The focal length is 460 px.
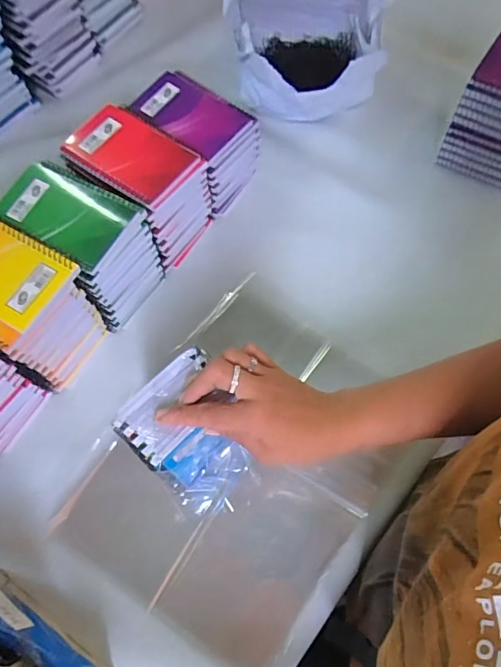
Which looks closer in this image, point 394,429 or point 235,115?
point 394,429

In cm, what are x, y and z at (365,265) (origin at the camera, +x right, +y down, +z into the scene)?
(13.5, -7.4, 56.6)

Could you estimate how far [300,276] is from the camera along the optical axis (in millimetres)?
563

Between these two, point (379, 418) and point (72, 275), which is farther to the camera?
point (72, 275)

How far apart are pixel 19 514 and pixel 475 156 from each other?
0.66 m

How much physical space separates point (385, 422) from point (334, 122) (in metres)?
0.47

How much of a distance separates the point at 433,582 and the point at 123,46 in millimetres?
821

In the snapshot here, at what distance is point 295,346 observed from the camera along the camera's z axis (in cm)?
52.3

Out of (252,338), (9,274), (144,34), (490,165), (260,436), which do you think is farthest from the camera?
(144,34)

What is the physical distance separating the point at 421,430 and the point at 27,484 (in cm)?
38.7

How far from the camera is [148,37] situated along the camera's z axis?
814 mm

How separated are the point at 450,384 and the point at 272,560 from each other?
0.768 ft

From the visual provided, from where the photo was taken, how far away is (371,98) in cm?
68.1

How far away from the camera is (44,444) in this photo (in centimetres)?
47.3

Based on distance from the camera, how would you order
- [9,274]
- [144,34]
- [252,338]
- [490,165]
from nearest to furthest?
[9,274], [252,338], [490,165], [144,34]

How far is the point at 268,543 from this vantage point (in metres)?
0.42

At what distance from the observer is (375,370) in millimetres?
511

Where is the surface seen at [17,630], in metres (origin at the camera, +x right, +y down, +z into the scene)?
(-0.196, 0.250, 0.342)

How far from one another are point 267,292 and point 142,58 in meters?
0.45

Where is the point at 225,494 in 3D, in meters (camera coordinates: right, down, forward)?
(-0.025, 0.166, 0.442)

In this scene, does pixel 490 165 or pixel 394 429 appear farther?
pixel 490 165

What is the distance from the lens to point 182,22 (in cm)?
86.6

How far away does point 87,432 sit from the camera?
0.49 metres
